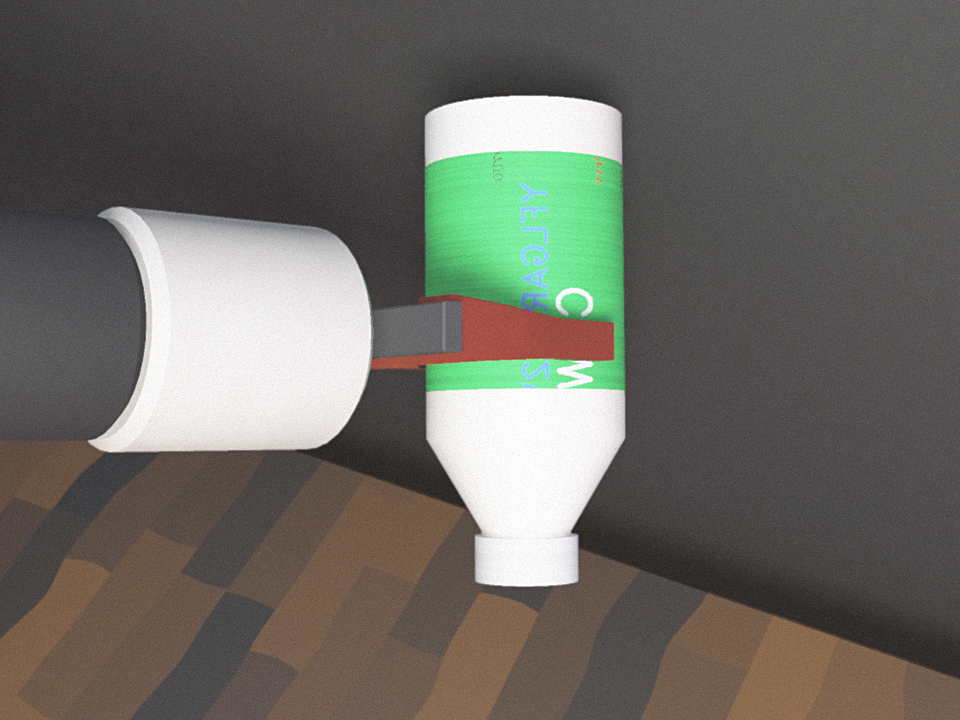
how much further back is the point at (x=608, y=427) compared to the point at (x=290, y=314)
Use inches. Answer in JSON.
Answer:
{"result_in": 2.6}
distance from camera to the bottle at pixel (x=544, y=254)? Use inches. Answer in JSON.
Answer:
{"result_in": 15.7}
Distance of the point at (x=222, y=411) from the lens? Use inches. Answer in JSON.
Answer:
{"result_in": 13.2}
